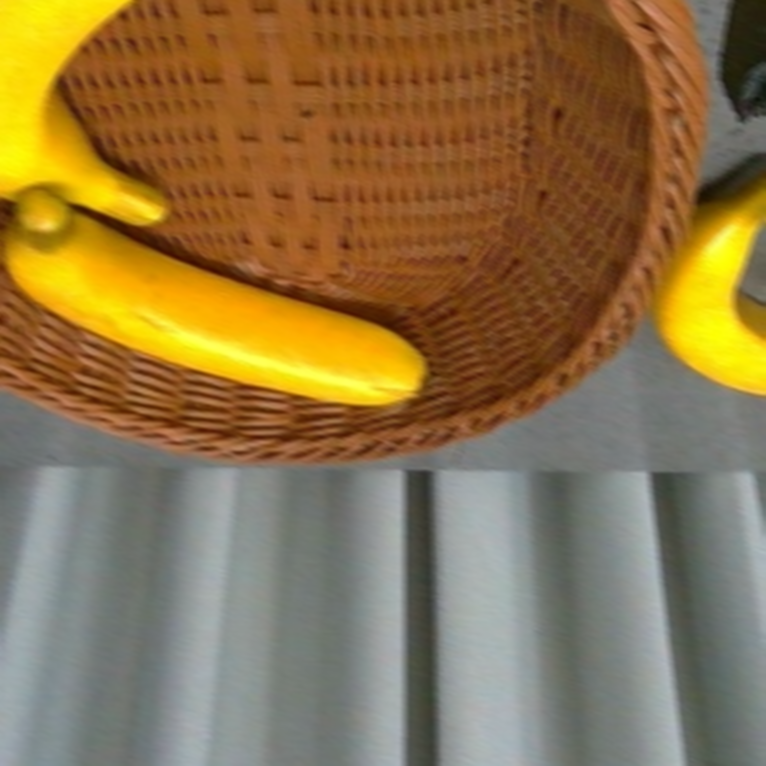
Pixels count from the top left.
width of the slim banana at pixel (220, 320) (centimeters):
4.1
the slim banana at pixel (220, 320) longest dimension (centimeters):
17.4
